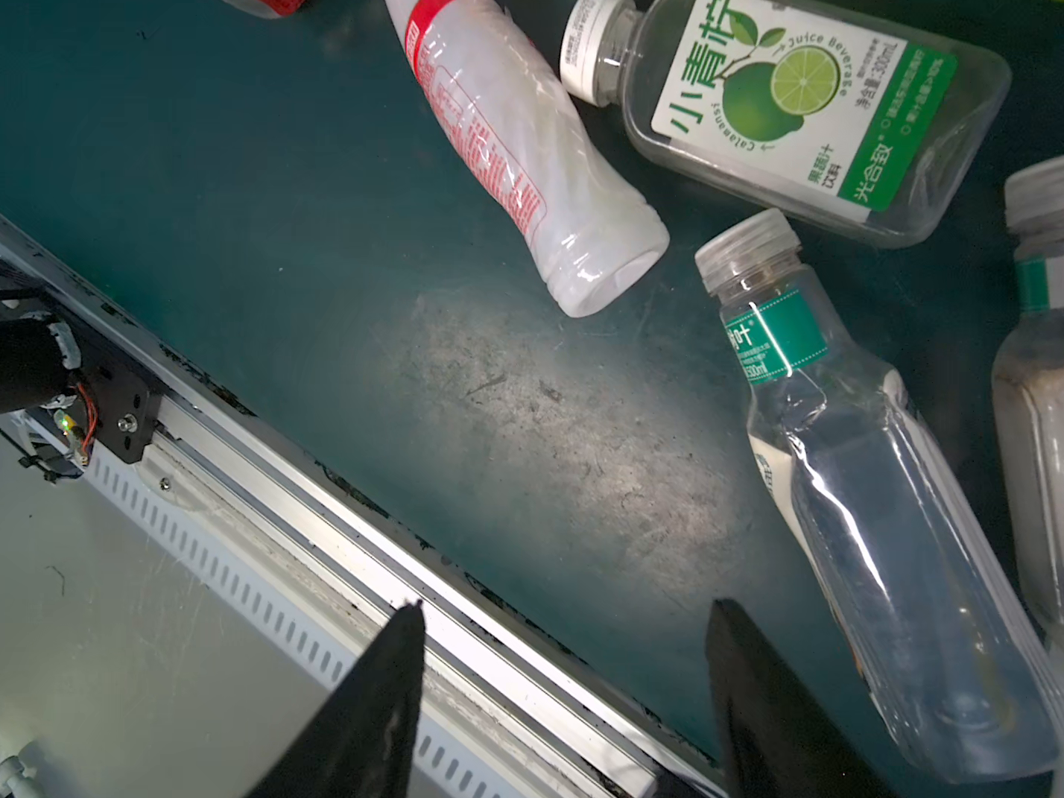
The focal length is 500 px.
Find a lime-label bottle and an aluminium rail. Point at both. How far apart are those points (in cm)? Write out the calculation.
Lime-label bottle: at (805, 103), depth ≈ 18.3 cm
Aluminium rail: at (304, 489), depth ≈ 34.2 cm
Gap in the image plane ≈ 31.6 cm
Depth gap = 34.2 - 18.3 = 15.9 cm
Total distance = √(gap in the image plane² + depth gap²) = √(31.6² + 15.9²) = 35.4 cm
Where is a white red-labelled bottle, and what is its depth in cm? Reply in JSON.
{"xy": [504, 133], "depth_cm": 20.7}
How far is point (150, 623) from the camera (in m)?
0.408
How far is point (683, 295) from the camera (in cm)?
24.7
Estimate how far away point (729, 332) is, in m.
0.212
